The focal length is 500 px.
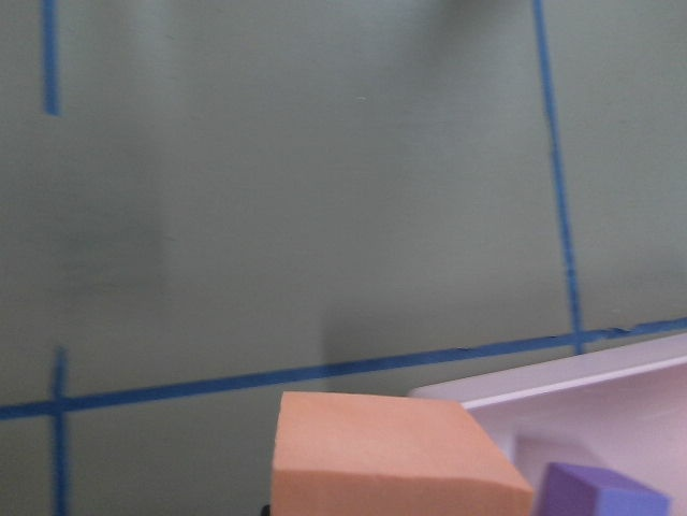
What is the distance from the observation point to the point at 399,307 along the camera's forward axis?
15.39 inches

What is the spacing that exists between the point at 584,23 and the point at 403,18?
17.3 cm

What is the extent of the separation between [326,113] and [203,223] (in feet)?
0.421

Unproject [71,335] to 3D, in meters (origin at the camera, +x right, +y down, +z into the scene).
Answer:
(-0.186, 0.051, 0.339)

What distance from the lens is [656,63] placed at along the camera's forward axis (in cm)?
46.2

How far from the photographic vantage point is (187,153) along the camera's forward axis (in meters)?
0.367

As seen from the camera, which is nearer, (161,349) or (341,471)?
(341,471)

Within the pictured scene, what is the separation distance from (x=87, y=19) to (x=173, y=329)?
0.765 ft

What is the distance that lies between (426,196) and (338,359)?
148mm

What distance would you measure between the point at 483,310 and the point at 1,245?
0.355 m

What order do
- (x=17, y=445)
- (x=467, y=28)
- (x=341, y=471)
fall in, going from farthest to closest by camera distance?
(x=467, y=28) → (x=17, y=445) → (x=341, y=471)

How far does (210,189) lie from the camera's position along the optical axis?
0.369m

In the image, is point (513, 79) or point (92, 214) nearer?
point (92, 214)

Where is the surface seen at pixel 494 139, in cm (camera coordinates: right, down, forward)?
(12.7, -10.2, 42.1)

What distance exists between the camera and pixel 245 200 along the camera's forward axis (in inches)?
14.70

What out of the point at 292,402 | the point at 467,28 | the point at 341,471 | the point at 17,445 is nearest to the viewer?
the point at 341,471

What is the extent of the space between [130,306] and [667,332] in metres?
0.444

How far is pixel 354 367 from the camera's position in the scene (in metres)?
0.379

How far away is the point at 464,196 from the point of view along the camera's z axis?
411 mm

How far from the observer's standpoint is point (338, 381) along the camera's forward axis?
376 millimetres

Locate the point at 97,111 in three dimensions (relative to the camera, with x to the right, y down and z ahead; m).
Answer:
(-0.177, -0.107, 0.357)

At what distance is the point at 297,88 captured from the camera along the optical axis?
0.389m

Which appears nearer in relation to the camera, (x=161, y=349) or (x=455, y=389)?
(x=161, y=349)
